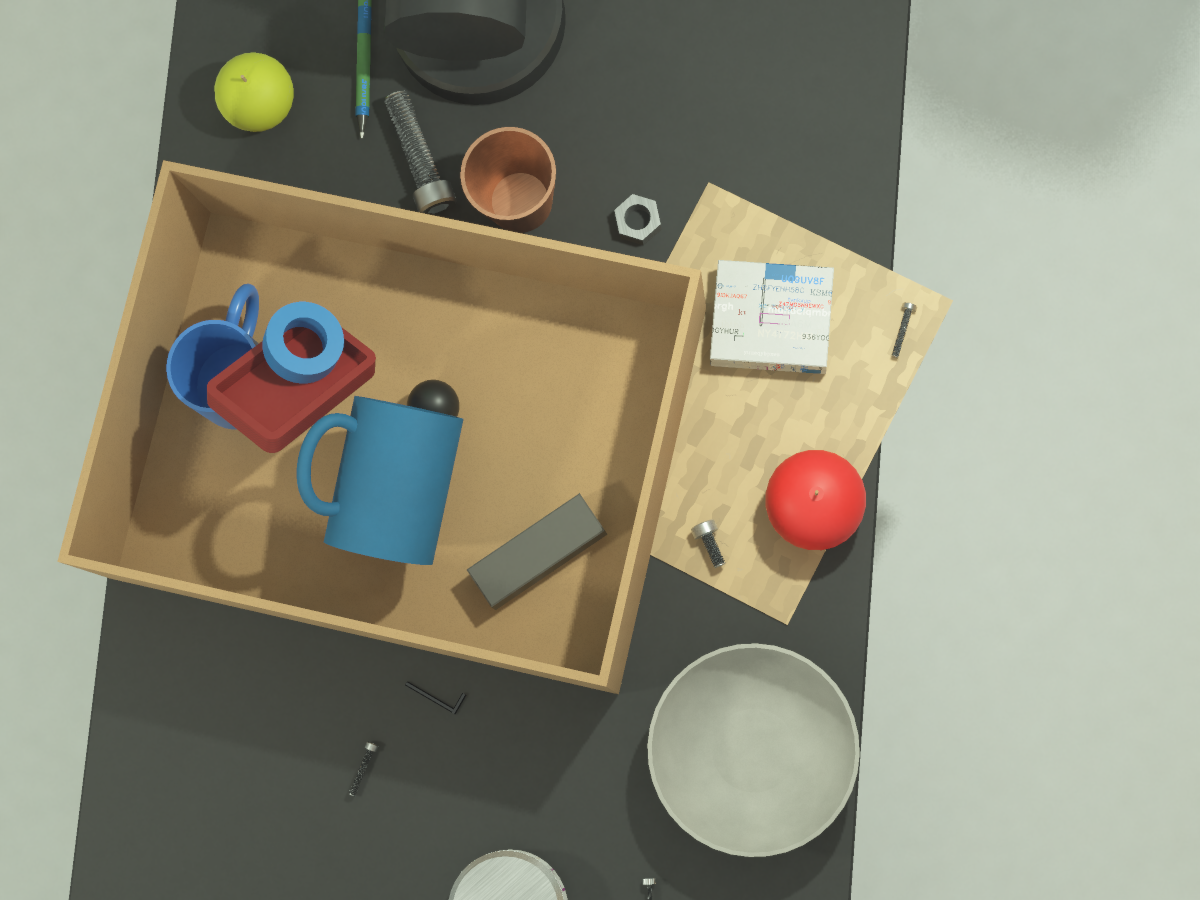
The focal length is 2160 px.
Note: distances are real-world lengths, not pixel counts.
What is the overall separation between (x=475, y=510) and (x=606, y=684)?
21.0 centimetres

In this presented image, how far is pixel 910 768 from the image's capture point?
218.6cm

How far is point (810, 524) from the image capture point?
5.091 feet

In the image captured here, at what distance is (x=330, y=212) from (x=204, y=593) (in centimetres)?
29.4

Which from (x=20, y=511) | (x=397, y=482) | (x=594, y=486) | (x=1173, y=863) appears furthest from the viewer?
(x=20, y=511)

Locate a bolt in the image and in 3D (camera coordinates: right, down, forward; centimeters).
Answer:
(903,327), at (22.8, -9.2, 162.3)

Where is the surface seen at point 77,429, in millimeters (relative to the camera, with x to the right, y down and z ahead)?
(-558, -22, 2311)

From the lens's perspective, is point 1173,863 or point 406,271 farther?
point 1173,863

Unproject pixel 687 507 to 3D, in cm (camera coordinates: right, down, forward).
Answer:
(6.6, 4.3, 162.3)

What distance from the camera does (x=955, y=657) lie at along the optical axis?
2200 mm

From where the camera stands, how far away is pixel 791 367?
161.6 cm

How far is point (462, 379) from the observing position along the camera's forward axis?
5.412ft

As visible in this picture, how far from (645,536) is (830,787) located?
0.743 ft

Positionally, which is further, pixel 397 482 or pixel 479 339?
pixel 479 339

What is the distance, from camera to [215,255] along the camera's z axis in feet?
5.513

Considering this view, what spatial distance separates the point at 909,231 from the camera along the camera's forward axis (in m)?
2.272

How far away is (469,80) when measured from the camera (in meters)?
1.654

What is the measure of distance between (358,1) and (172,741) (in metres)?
0.591
